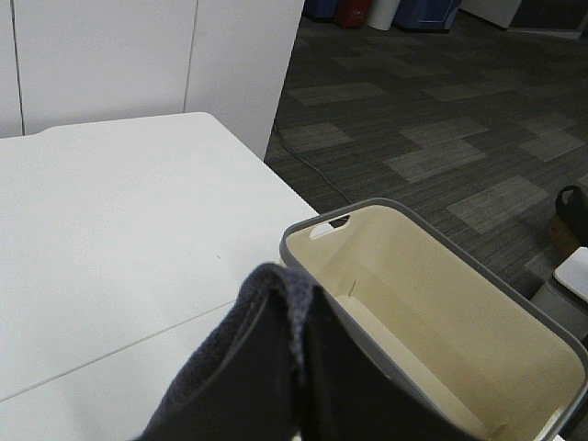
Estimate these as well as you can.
* **more remote of pixel column 184, row 288 and pixel column 223, row 224:** pixel column 223, row 224
* **camera-to-pixel column 242, row 381 distance:** 7.5 centimeters
* **measured distance pixel column 501, row 270 to pixel column 397, row 32:** 397.1 centimeters
* **pixel column 501, row 270 observed depth:** 223.8 centimeters
* **pixel column 397, row 32 z distance from camera:** 543.6 centimeters
* **which farther pixel column 121, row 417 or pixel column 451, row 332:** pixel column 451, row 332
* **3D dist pixel column 451, row 332 to pixel column 184, row 288:** 42.2 centimeters
